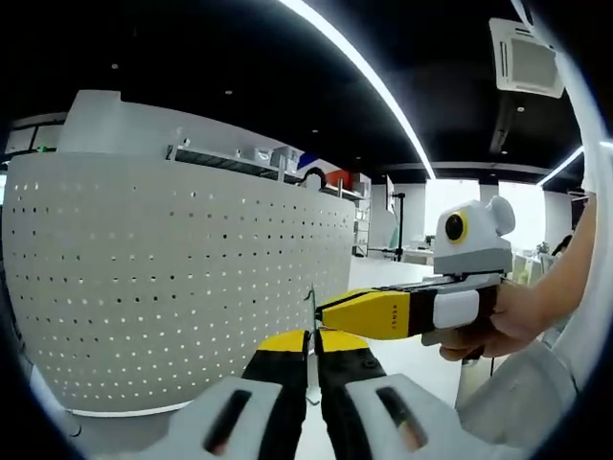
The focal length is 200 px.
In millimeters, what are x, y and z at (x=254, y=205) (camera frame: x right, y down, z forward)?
(-82, -43, 293)

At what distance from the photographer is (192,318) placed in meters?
0.226

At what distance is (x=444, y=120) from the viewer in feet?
7.795

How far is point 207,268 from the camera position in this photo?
0.798ft

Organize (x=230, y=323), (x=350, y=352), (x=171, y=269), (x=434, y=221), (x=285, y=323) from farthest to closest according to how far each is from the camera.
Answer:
(x=434, y=221) → (x=285, y=323) → (x=230, y=323) → (x=171, y=269) → (x=350, y=352)

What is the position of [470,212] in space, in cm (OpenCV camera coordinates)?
(13.6, -1.9, 12.9)

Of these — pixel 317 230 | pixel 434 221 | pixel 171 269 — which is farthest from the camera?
pixel 434 221

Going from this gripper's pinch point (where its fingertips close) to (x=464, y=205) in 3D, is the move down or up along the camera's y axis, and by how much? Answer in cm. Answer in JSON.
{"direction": "up", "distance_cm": 7.5}

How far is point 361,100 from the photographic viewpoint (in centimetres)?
232.2

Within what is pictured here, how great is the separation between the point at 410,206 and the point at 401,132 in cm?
235.1

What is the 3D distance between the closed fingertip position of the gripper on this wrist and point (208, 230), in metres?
0.183

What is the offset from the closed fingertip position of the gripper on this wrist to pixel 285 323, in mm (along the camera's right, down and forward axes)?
(-42, 120, 238)

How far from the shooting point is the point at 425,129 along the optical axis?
2820mm

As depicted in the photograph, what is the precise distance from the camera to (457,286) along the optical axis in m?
0.099

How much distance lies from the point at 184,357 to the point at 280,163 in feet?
8.930

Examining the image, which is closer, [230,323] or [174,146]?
[230,323]

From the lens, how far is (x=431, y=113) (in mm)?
2317

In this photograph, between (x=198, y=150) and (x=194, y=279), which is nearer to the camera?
(x=194, y=279)

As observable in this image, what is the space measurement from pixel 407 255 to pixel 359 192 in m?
1.900

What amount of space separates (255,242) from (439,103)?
127.19 inches

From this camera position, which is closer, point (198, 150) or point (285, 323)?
point (285, 323)

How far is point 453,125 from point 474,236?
12.403ft

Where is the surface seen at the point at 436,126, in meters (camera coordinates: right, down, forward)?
(2.197, -1.872, 2.622)

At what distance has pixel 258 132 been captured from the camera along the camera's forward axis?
3.027m

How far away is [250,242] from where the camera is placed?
294mm

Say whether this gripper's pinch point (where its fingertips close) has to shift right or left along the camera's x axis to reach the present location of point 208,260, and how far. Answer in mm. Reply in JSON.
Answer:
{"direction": "left", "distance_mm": 131}

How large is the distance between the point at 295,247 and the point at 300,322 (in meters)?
0.160
